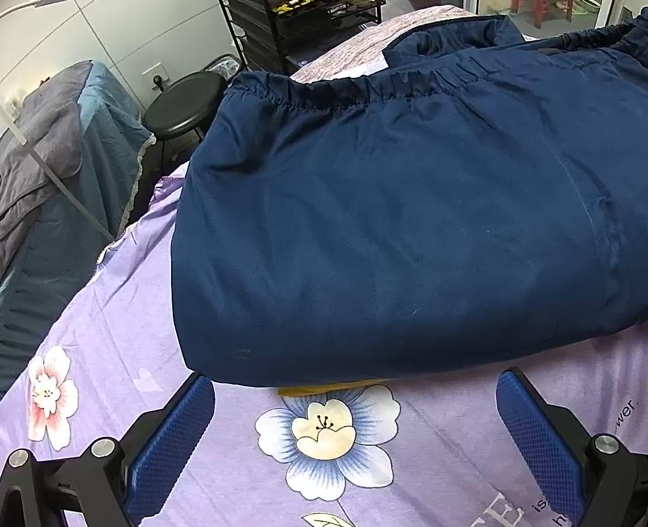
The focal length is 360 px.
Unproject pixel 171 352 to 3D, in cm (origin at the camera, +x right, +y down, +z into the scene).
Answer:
(-18.2, 10.3, 38.1)

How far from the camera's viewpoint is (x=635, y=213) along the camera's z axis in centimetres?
15.5

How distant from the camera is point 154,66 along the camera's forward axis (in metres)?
1.129

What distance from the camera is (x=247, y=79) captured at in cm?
26.4

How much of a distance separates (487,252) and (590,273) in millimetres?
68

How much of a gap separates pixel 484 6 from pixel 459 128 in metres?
1.913

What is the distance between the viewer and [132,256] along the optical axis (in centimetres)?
44.4

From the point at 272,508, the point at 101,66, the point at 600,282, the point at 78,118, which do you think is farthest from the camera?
the point at 101,66

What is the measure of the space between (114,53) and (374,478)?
149.5 centimetres

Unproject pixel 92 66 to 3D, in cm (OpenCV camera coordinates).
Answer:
(-75.8, -62.4, 81.3)

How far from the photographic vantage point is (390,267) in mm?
194

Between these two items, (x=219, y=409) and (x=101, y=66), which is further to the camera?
(x=101, y=66)

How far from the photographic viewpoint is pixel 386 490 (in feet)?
0.865

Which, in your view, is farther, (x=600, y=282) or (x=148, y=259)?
(x=148, y=259)

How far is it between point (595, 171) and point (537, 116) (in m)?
0.060

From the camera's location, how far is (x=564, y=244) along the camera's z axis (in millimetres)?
168

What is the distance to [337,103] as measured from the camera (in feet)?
0.870

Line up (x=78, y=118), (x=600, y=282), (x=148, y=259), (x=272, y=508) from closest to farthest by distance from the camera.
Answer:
(x=600, y=282) → (x=272, y=508) → (x=148, y=259) → (x=78, y=118)

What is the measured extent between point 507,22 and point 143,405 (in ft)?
2.003

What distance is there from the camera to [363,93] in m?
0.262

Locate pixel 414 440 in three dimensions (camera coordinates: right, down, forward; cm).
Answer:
(7.7, 15.7, 27.6)

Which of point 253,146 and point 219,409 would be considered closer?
point 253,146

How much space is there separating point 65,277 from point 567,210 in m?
1.110
